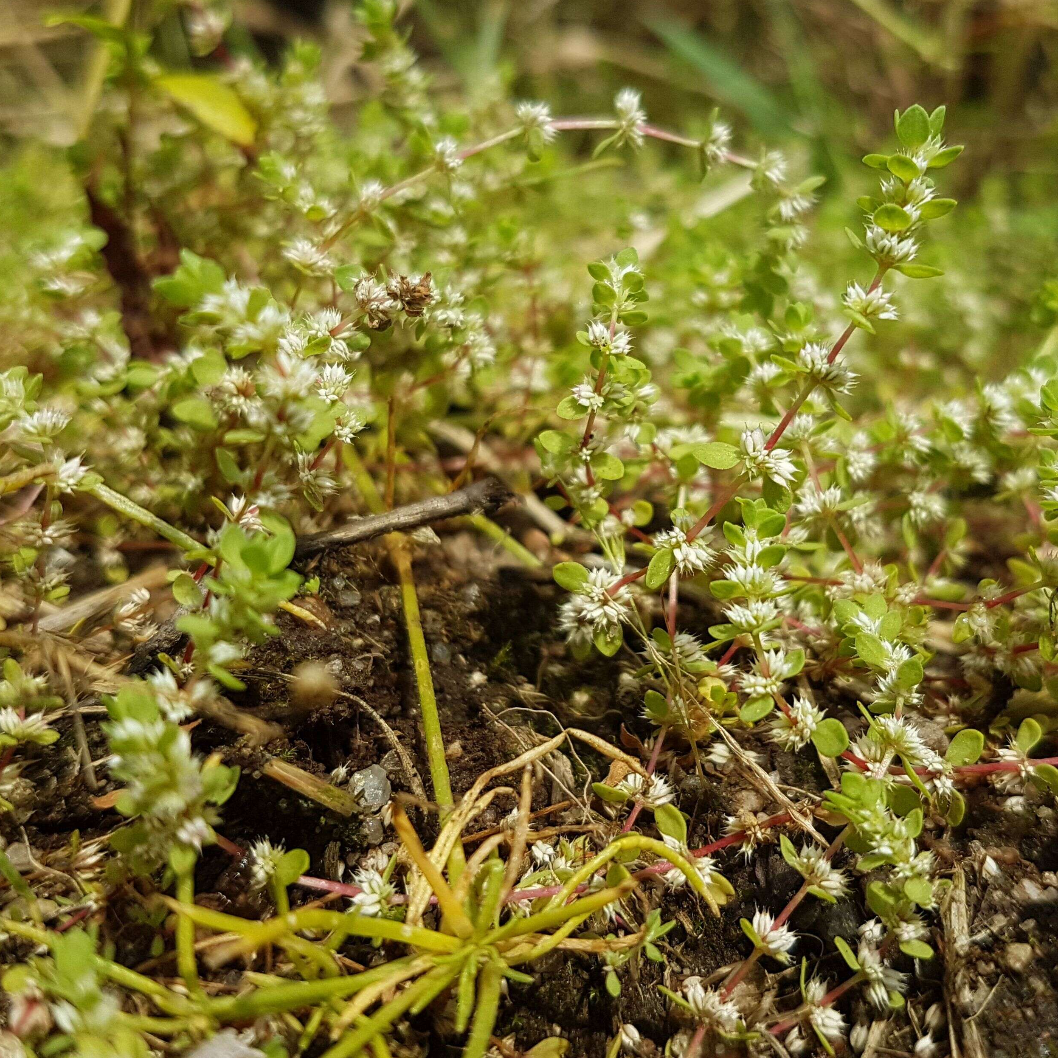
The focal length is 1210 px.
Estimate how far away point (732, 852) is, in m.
0.106
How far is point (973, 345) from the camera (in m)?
0.167
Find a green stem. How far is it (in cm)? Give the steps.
Position in the image: (423, 671)
Edges: (399, 534), (447, 808)
Apparent size = √((447 − 399)² + (808 − 534)²) = 278 px
Physical size ≈ 2.5 cm
Depth = focal length × physical size ÷ apparent size = 1210 × 2.5 ÷ 278 = 10.9 cm
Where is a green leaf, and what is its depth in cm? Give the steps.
Position in the image: (210, 106)
Edges: (159, 75), (255, 135)
Apparent size = √((255 − 159)² + (135 − 75)²) = 113 px
Physical size ≈ 1.2 cm
Depth = focal length × physical size ÷ apparent size = 1210 × 1.2 ÷ 113 = 12.8 cm
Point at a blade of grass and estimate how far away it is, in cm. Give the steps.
Position in the image: (724, 77)
Edges: (654, 18), (789, 132)
Apparent size = √((789 − 654)² + (132 − 18)²) = 177 px
Physical size ≈ 3.3 cm
Depth = focal length × physical size ÷ apparent size = 1210 × 3.3 ÷ 177 = 22.6 cm
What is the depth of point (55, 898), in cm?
9.6
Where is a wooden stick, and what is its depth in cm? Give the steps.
Position in the image: (409, 517)
Edges: (294, 549), (508, 489)
Apparent size = √((508 − 294)² + (549 − 489)²) = 222 px
Physical size ≈ 2.1 cm
Depth = focal length × physical size ÷ apparent size = 1210 × 2.1 ÷ 222 = 11.4 cm
